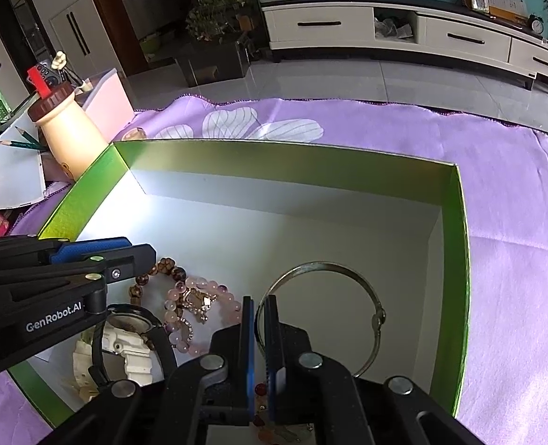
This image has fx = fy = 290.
Judging by eye, the green box located at 460,253 is 0.114 m from the camera.
Of the surface at 257,235 and the surface at 383,278, the one in front from the camera's view is the surface at 383,278.
The green box located at 460,253 and the white watch located at 123,347 sit about 0.189 m from each other.
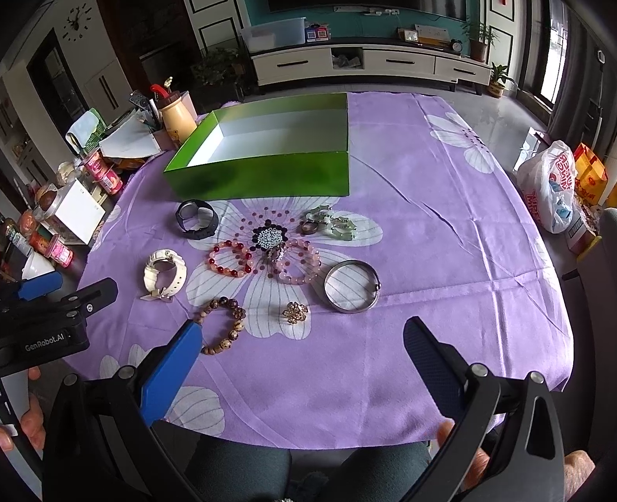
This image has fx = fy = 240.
Judging by eye, the surface at 465,81 is 1.414 m from the camera.
Of the surface at 187,176 and the gold brooch located at 294,312, the one in front from the camera's view is the gold brooch located at 294,312.
The black watch located at 196,220 and the gold brooch located at 294,312 sit about 0.217 m from each other.
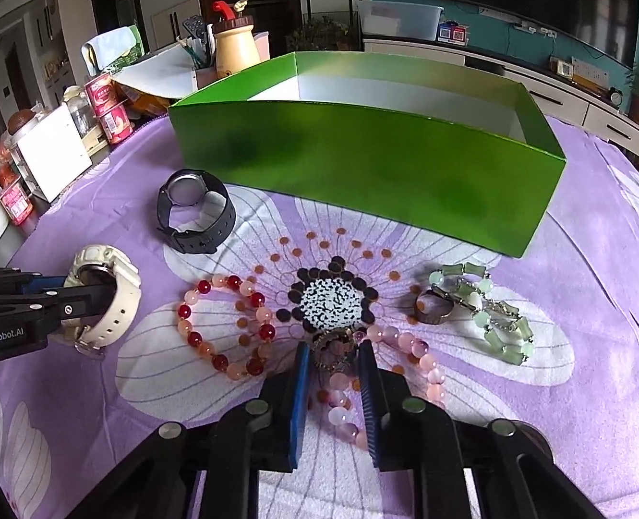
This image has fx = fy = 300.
Judging by eye, the green box located at 366,174 is 0.167 m from the camera.
Of the cream watch located at 126,298 and the surface at 300,78, the one in front from the camera's view is the cream watch located at 126,298.
The cream watch located at 126,298 and the surface at 297,299 sit about 0.099 m from each other.
